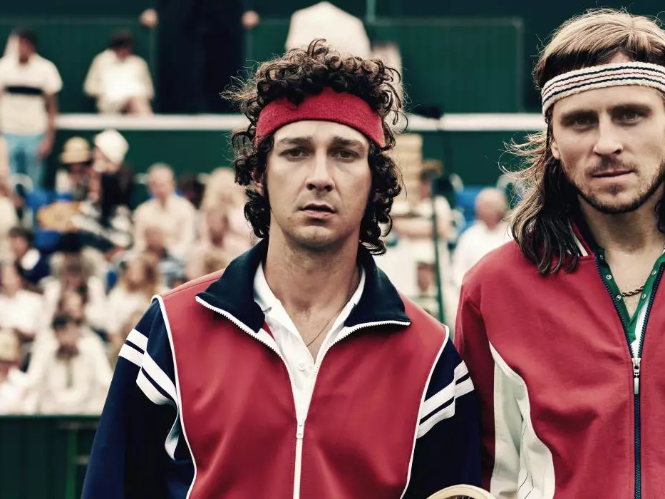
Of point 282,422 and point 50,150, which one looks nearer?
point 282,422

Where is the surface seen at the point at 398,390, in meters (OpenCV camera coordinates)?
(0.18, 0.37, 4.32)

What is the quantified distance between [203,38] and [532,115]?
4021 millimetres

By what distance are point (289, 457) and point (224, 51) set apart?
12422mm

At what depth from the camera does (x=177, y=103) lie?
58.0 ft

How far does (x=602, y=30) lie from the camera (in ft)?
14.0

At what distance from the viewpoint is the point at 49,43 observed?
18710mm

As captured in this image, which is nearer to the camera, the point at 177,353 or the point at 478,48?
the point at 177,353

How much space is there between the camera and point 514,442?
4346 mm

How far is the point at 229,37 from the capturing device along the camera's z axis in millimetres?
16234

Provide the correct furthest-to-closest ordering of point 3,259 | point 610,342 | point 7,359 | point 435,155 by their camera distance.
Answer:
1. point 435,155
2. point 3,259
3. point 7,359
4. point 610,342

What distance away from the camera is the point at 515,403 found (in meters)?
4.31

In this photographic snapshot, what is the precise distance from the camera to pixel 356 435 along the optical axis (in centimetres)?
425

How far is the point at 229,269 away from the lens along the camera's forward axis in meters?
4.44

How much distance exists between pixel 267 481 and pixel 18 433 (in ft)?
17.4

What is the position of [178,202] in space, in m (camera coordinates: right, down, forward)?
(-1.27, -0.39, 13.49)

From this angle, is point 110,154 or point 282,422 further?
point 110,154

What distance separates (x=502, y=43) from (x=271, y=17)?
2805 millimetres

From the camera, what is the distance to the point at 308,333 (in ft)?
14.4

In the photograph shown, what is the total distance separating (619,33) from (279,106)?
934mm

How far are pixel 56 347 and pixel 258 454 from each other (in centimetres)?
677

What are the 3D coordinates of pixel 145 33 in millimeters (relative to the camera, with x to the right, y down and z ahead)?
(-2094, -2420, 18316)

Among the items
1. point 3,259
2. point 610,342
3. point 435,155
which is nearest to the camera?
point 610,342
